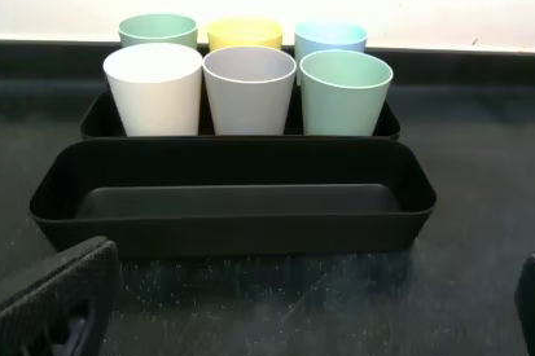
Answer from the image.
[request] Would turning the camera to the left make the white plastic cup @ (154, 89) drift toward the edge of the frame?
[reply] no
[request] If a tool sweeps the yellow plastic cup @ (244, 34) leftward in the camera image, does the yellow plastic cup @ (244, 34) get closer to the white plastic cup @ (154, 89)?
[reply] yes
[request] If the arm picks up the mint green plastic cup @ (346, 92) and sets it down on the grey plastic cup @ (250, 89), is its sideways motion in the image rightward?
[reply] no
